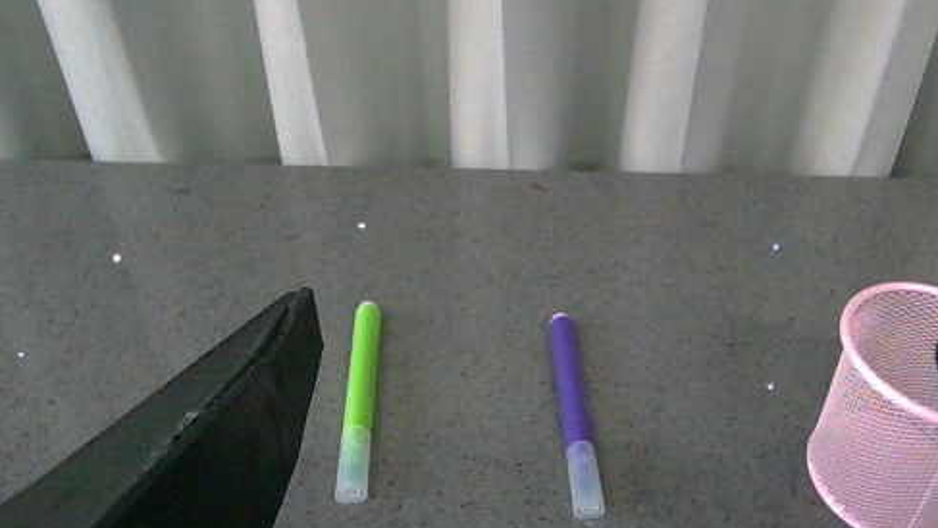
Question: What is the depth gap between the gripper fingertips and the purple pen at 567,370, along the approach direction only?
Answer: About 25.3 cm, forward only.

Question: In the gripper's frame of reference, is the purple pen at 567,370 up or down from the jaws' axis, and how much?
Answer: You'd move 26.3 cm down.

